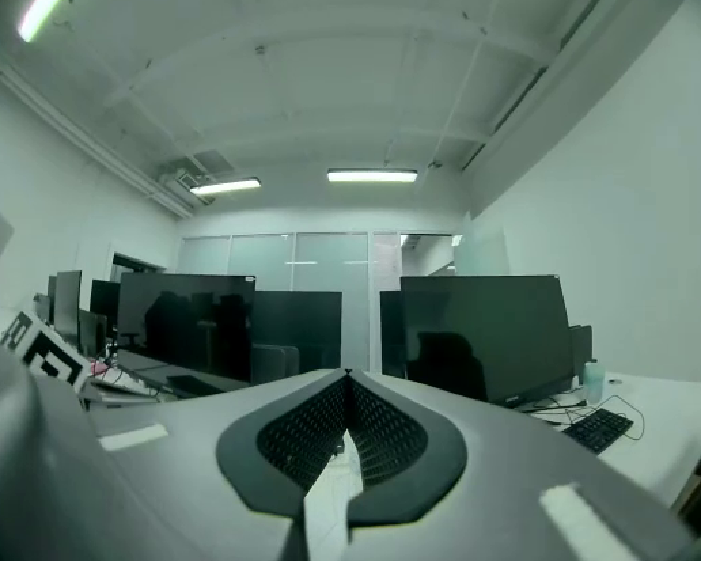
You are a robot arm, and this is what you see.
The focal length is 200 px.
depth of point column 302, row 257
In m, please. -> About 3.08m.
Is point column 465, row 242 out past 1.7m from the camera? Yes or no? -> yes
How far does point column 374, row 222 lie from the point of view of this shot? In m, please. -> The depth is 3.08m.
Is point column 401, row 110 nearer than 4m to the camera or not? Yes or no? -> yes
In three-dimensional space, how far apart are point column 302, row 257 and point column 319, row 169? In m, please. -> The distance is about 1.57m.
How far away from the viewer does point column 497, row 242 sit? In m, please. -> I'd say 2.30m.
